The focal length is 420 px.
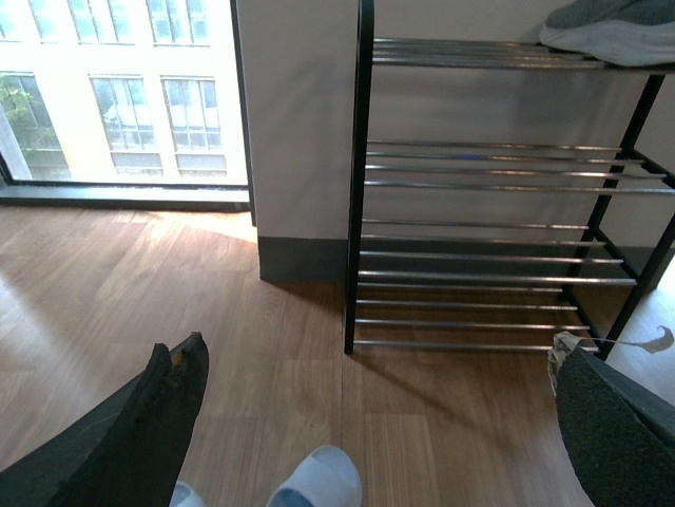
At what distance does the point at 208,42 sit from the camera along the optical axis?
1204mm

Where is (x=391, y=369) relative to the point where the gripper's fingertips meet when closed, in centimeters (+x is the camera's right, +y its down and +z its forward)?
(8.8, 17.2, 63.8)

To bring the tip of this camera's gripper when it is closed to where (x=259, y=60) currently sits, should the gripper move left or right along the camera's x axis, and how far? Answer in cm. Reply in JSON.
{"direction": "left", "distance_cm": 13.1}

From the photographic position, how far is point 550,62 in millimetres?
474

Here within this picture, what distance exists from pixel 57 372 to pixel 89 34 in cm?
98.0

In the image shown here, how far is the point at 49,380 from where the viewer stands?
2.320ft

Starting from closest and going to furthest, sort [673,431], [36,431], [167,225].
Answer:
1. [673,431]
2. [36,431]
3. [167,225]

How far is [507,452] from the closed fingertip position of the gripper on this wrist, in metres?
0.630

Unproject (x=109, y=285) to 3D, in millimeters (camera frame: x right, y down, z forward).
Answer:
(-505, 60, 929)

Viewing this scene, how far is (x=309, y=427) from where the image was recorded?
2.127ft

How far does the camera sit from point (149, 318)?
2.740 ft

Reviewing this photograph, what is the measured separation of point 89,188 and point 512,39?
1.290m

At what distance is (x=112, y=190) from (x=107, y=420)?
1452mm

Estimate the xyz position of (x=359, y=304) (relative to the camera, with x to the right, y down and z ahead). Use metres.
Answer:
(0.047, 0.096, 0.883)

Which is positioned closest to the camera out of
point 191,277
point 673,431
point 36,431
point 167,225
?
point 673,431

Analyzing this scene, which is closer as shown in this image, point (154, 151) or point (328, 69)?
point (328, 69)

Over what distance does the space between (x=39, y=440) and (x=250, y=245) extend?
594 mm

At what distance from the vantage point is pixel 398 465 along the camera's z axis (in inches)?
23.73

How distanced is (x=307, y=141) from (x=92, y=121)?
929mm

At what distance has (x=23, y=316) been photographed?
0.845 meters

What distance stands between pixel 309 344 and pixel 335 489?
0.304m

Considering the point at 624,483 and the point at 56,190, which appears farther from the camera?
the point at 56,190

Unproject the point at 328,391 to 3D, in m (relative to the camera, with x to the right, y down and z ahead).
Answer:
(-0.014, 0.221, 0.702)

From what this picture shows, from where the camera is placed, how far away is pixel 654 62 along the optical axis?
0.442 metres

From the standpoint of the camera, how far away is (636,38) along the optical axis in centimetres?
44.7

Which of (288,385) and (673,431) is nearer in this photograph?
(673,431)

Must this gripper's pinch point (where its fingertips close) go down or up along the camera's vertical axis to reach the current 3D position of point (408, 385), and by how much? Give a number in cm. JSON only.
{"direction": "down", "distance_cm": 19.3}
